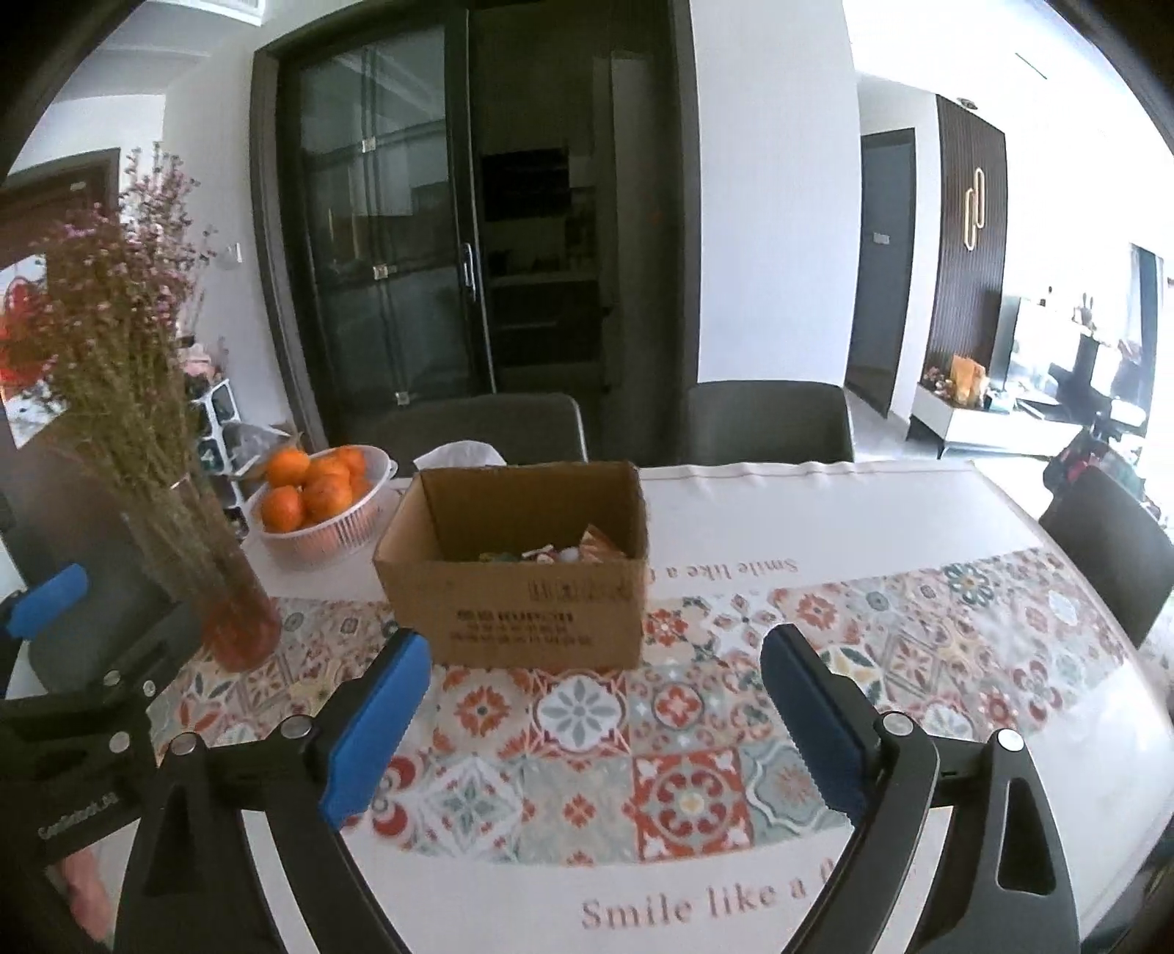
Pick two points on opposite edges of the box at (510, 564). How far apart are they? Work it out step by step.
Real size ≈ 20.4 cm
Opposite edges: (508, 466), (514, 666)
Apparent size = √((514 - 508)² + (666 - 466)²) = 200 px
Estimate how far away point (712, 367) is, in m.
1.488
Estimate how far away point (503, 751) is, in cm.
35.8
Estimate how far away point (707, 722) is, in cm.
37.5
